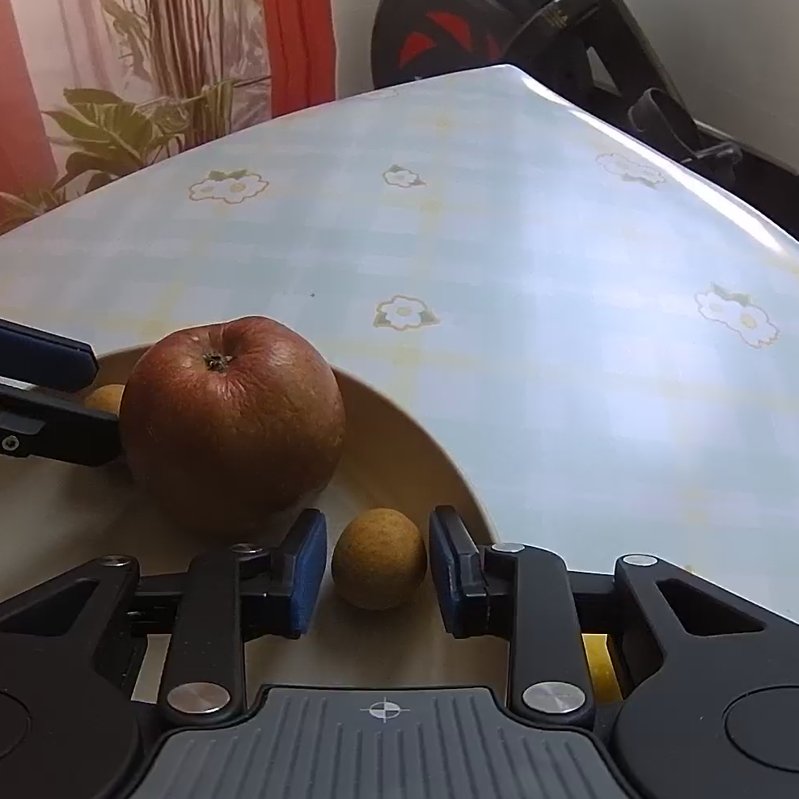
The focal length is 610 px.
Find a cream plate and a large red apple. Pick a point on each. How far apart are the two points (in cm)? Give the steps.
Cream plate: at (26, 541), depth ~ 17.6 cm
Large red apple: at (232, 417), depth ~ 15.0 cm
Offset across the image ~ 9.6 cm
Depth offset = 17.6 - 15.0 = 2.6 cm
Straight-line distance = sqrt(offset across the image**2 + depth offset**2) = sqrt(9.6**2 + 2.6**2) = 9.9 cm
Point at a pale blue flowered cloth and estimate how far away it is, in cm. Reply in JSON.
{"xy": [566, 316], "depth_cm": 25.8}
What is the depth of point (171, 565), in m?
0.176
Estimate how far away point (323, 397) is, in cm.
16.6
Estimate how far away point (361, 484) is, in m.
0.191
